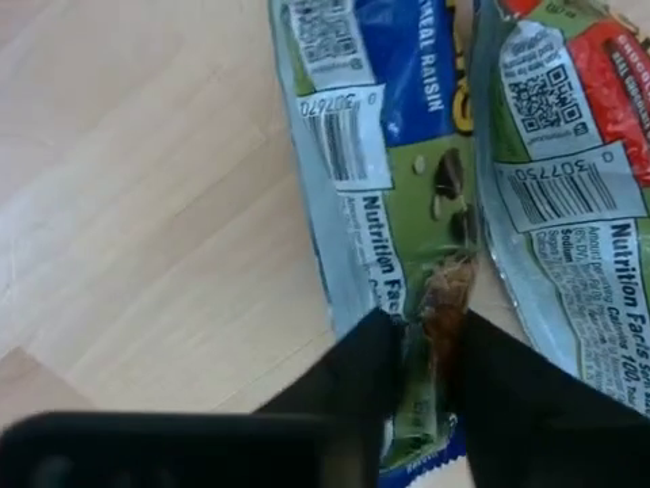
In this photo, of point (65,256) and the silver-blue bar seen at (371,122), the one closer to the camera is the silver-blue bar seen at (371,122).
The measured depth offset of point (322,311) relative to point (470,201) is 3.5 centimeters.
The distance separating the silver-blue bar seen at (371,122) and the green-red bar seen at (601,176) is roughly 4.4 centimeters.
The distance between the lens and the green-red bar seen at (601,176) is 7.7 centimeters.
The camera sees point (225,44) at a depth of 9.7 centimeters.
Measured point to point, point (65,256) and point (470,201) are 9.8 centimeters apart.
